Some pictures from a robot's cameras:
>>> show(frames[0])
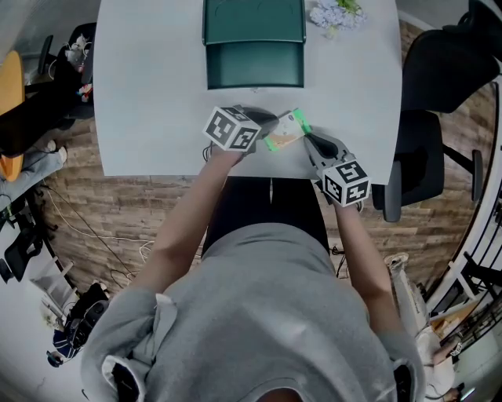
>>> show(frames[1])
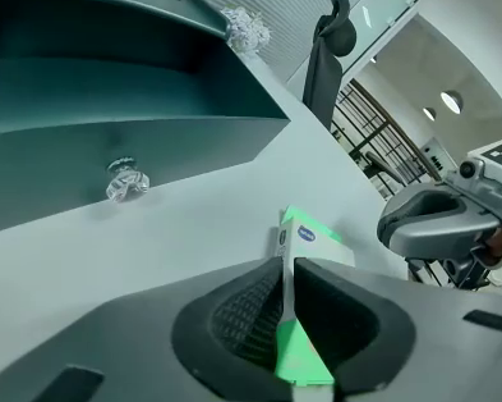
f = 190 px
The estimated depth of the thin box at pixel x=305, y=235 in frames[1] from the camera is 5.4 in.
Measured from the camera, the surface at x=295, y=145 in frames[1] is 10.4 in away.
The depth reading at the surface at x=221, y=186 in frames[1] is 5.8 in.
